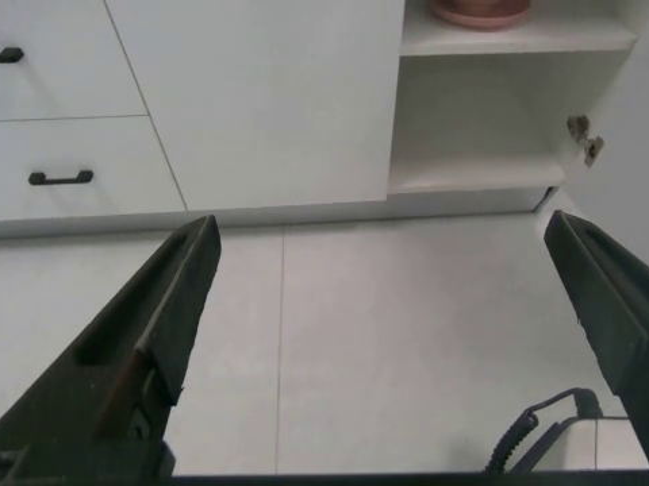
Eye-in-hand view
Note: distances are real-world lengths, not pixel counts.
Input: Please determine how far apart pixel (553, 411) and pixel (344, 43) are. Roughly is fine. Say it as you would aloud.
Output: sixty-three centimetres
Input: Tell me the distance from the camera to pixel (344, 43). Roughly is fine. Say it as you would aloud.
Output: sixty centimetres
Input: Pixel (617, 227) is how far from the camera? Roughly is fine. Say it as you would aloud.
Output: seventy-two centimetres
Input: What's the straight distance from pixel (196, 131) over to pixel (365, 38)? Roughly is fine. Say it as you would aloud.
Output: twenty-nine centimetres
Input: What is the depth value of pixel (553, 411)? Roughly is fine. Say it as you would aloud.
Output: sixty-seven centimetres
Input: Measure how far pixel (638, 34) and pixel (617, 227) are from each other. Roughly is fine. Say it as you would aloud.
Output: thirty centimetres
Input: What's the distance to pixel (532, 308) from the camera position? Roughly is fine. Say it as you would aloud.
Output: eighty centimetres
